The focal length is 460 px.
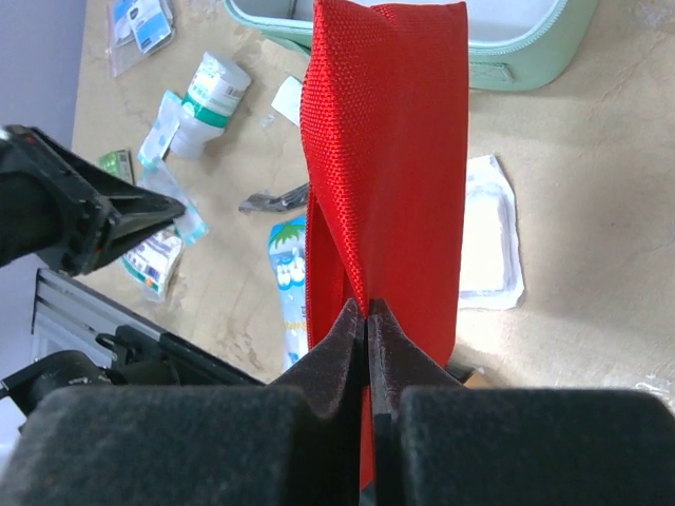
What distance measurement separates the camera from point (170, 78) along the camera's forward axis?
1.674 ft

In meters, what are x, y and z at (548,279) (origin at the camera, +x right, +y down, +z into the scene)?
(0.148, 0.019, 0.309)

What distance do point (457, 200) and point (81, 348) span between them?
1.988 feet

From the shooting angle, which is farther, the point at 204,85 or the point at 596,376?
the point at 204,85

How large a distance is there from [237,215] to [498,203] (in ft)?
0.848

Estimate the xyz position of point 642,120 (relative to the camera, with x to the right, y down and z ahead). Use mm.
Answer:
(193, -84, 274)

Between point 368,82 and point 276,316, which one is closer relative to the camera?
point 368,82

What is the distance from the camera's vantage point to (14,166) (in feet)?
1.077

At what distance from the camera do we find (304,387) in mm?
78

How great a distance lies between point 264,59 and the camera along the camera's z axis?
43.8 centimetres

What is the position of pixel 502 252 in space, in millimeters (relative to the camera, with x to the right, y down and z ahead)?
(115, 0, 312)

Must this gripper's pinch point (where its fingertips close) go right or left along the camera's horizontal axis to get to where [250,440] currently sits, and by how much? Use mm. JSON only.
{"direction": "left", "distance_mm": 16}

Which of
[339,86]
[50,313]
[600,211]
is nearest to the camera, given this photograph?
[339,86]

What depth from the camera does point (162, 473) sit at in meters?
0.032

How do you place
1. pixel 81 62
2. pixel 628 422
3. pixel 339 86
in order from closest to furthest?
pixel 628 422, pixel 339 86, pixel 81 62

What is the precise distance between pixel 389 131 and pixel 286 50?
1.125ft

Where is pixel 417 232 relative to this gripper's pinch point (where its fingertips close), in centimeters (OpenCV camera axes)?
(1.8, -2.5, 0.7)

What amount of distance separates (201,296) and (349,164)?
422mm

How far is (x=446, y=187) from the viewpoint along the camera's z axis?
16.6 cm

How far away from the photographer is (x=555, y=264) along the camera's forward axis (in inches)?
12.06

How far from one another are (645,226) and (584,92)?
9.7cm

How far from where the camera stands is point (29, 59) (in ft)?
1.910

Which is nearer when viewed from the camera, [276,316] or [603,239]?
[603,239]

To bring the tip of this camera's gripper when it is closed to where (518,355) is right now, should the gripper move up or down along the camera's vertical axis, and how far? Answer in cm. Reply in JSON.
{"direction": "down", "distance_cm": 5.7}

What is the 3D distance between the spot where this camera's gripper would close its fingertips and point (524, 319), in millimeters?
213

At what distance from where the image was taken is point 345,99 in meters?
0.106

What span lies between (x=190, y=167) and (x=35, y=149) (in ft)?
0.589
